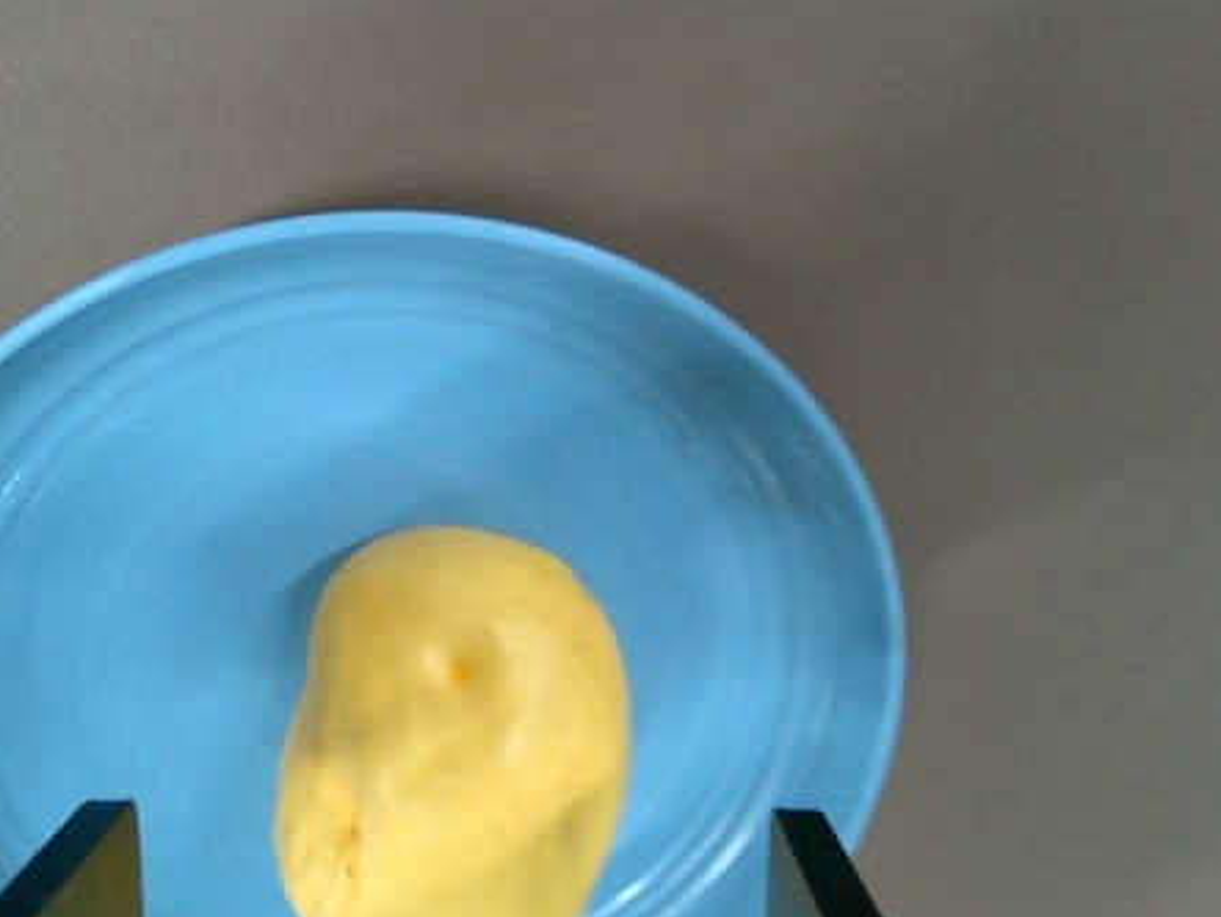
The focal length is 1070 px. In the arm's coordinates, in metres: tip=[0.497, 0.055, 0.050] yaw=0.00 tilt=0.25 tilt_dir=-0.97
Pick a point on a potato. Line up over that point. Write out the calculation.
Potato: at (451, 771)
Where the gripper would land: (457, 778)
Offset right in the image ≈ -0.001 m
Offset up in the image ≈ 0.000 m
Image right, in the arm's axes = (cos(yaw), sin(yaw)) = (cos(0.00), sin(0.00)) = (1.000, 0.000)
Image up, in the arm's axes = (-sin(yaw), cos(yaw)) = (0.000, 1.000)
Move = offset right × image right + offset up × image up = -0.001 × (1.000, 0.000) + 0.000 × (0.000, 1.000) = (-0.001, 0.000) m
Goal = tip + move = (0.497, 0.055) + (-0.001, 0.000) = (0.496, 0.055) m
Distance to move = √((-0.001)² + 0.000²) = 0.001 m
Already lined up (within 0.02 m)? 0.001 < 0.02, so yes
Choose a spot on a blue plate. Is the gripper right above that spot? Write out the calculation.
Blue plate: at (62, 575)
Where the gripper would land: (457, 778)
Offset right in the image ≈ -0.068 m
Offset up in the image ≈ 0.024 m
Image right, in the arm's axes = (cos(yaw), sin(yaw)) = (cos(0.00), sin(0.00)) = (1.000, 0.000)
Image up, in the arm's axes = (-sin(yaw), cos(yaw)) = (0.000, 1.000)
Move = offset right × image right + offset up × image up = -0.068 × (1.000, 0.000) + 0.024 × (0.000, 1.000) = (-0.068, 0.024) m
Goal = tip + move = (0.497, 0.055) + (-0.068, 0.024) = (0.429, 0.079) m
Distance to move = √((-0.068)² + 0.024²) = 0.072 m
Lined up (within 0.02 m)? 0.072 ≥ 0.02, so no
